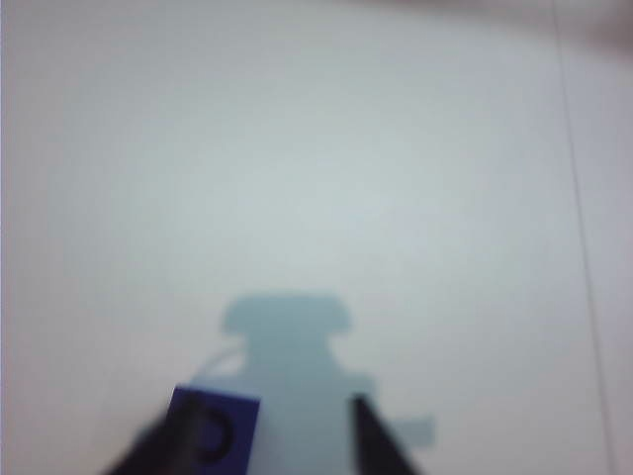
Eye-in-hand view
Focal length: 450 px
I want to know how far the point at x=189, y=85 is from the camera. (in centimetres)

41.7

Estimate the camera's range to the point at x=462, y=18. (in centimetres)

50.2

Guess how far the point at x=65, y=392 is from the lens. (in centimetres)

30.6

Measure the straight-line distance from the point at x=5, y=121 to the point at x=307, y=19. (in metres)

0.296

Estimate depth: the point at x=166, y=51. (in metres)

0.428

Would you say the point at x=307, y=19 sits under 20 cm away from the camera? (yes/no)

no

